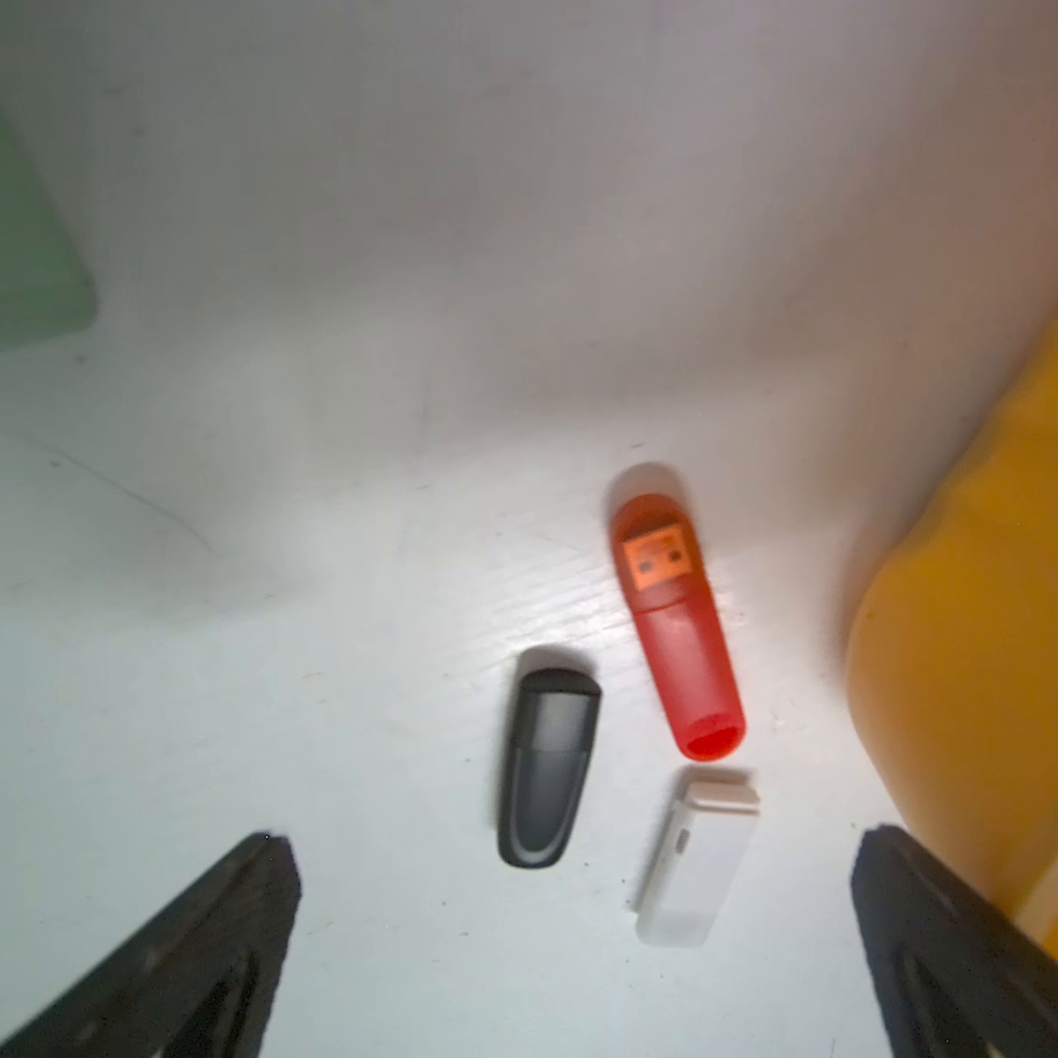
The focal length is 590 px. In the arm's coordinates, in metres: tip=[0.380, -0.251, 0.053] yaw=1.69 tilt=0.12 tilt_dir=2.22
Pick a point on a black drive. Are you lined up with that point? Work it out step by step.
Black drive: pixel (549, 771)
Spot straight below the gripper: (565, 702)
Gap right in the picture ≈ -0.004 m
Gap up in the picture ≈ -0.018 m
Picture right, in the arm's axes = (cos(yaw), sin(yaw)) = (cos(1.69), sin(1.69)) = (-0.119, 0.993)
Picture up, in the arm's axes = (-sin(yaw), cos(yaw)) = (-0.993, -0.119)
Move = gap right × picture right + gap up × picture up = -0.004 × (-0.119, 0.993) + (-0.018) × (-0.993, -0.119) = (0.018, -0.002) m
Goal = tip + move = (0.380, -0.251) + (0.018, -0.002) = (0.398, -0.253) m
Length of the move = √(0.018² + (-0.002)²) = 0.018 m
Lined up (within 0.02 m)? 0.018 < 0.02, so yes
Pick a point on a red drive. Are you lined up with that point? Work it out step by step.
Red drive: pixel (678, 634)
Spot straight below the gripper: (565, 702)
Gap right in the picture ≈ 0.023 m
Gap up in the picture ≈ 0.016 m
Picture right, in the arm's axes = (cos(yaw), sin(yaw)) = (cos(1.69), sin(1.69)) = (-0.119, 0.993)
Picture up, in the arm's axes = (-sin(yaw), cos(yaw)) = (-0.993, -0.119)
Move = gap right × picture right + gap up × picture up = 0.023 × (-0.119, 0.993) + 0.016 × (-0.993, -0.119) = (-0.019, 0.021) m
Goal = tip + move = (0.380, -0.251) + (-0.019, 0.021) = (0.361, -0.230) m
Length of the move = √((-0.019)² + 0.021²) = 0.028 m
Lined up (within 0.02 m)? 0.028 ≥ 0.02, so no
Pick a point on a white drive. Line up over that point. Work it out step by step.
White drive: pixel (696, 863)
Spot straight below the gripper: (565, 702)
Gap right in the picture ≈ 0.033 m
Gap up in the picture ≈ -0.052 m
Picture right, in the arm's axes = (cos(yaw), sin(yaw)) = (cos(1.69), sin(1.69)) = (-0.119, 0.993)
Picture up, in the arm's axes = (-sin(yaw), cos(yaw)) = (-0.993, -0.119)
Move = gap right × picture right + gap up × picture up = 0.033 × (-0.119, 0.993) + (-0.052) × (-0.993, -0.119) = (0.048, 0.039) m
Goal = tip + move = (0.380, -0.251) + (0.048, 0.039) = (0.428, -0.212) m
Length of the move = √(0.048² + 0.039²) = 0.062 m
Lined up to begin with (within 0.02 m)? 0.062 ≥ 0.02, so no
